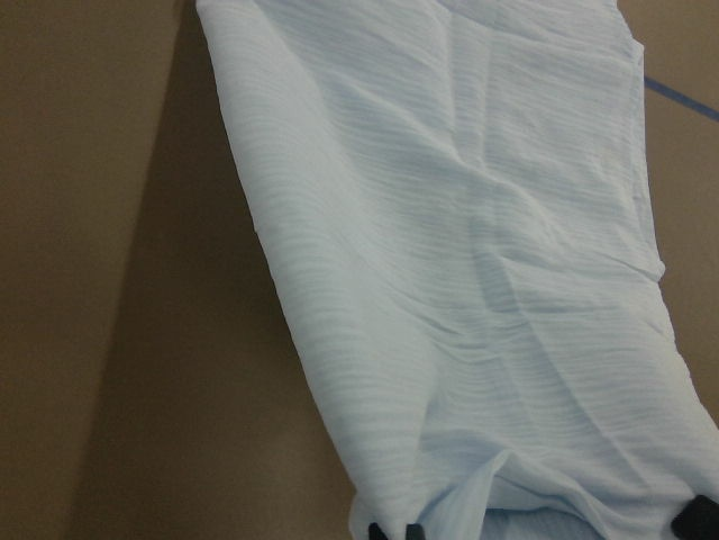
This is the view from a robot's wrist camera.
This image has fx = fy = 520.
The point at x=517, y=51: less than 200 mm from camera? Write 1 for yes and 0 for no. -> 0
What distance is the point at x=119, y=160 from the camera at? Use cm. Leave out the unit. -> 30.6
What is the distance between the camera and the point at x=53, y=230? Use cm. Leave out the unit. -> 29.1
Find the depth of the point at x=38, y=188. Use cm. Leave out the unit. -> 28.9
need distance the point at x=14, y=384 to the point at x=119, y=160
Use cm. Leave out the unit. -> 13.6
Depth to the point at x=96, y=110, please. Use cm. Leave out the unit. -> 30.2
